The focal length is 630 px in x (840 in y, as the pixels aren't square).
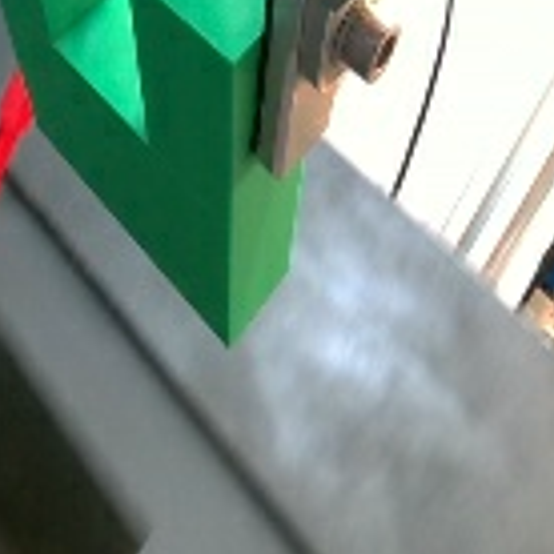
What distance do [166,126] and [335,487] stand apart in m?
0.28

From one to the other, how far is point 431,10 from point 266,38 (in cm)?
48.1

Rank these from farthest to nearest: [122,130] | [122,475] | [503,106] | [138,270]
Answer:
1. [503,106]
2. [138,270]
3. [122,475]
4. [122,130]

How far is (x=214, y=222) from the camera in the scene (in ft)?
0.50

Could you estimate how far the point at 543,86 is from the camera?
1.722 feet

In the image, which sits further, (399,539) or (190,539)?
(399,539)

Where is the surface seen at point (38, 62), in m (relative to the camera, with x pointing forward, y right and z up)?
(0.179, -0.072, 0.049)

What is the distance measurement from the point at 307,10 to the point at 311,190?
0.37 m

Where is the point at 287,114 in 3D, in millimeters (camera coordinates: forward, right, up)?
(120, 2, 23)

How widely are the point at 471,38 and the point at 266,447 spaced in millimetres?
321

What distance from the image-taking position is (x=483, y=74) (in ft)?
1.78

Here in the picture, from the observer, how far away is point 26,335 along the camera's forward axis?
33.8 centimetres

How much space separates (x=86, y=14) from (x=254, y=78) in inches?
3.02

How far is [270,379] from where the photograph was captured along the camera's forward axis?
1.349ft

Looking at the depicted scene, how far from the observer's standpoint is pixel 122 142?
16.7cm

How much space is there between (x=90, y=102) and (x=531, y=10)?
45.6 cm

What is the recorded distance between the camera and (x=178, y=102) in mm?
133

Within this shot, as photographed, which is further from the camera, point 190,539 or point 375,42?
point 190,539

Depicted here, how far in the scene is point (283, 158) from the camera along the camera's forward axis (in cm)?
12.8

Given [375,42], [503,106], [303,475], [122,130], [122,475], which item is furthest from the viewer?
[503,106]

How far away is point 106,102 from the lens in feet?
0.53

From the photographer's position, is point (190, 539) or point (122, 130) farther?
point (190, 539)

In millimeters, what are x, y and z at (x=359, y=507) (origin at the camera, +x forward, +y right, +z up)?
(386, 46, -100)
